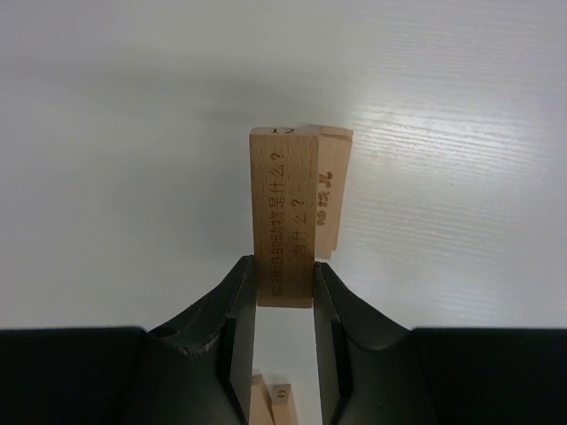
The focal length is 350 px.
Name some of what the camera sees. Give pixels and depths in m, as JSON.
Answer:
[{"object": "wood block", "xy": [283, 213], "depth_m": 0.132}]

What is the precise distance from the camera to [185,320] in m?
0.082

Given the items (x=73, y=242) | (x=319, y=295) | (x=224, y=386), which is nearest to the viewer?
(x=224, y=386)

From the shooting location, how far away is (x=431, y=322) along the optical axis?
0.937 ft

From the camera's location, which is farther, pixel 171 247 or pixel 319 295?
pixel 171 247

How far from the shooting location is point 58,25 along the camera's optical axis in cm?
25.7

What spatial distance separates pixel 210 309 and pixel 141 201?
22.5 cm

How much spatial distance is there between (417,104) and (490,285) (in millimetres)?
152

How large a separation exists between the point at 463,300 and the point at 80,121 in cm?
33.8

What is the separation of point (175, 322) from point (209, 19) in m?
0.235

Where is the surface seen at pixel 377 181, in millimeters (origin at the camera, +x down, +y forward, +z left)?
(-26, 261, -66)

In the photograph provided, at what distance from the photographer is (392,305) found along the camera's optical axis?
0.285 meters

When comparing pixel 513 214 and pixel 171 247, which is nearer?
pixel 513 214

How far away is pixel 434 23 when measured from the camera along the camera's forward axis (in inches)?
9.06

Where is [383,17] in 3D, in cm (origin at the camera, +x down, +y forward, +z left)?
(-13.5, 23.3, -6.3)

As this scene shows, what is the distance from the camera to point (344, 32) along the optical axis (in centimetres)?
23.8

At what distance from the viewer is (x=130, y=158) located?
27.7 centimetres

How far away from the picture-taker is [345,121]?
0.253 m
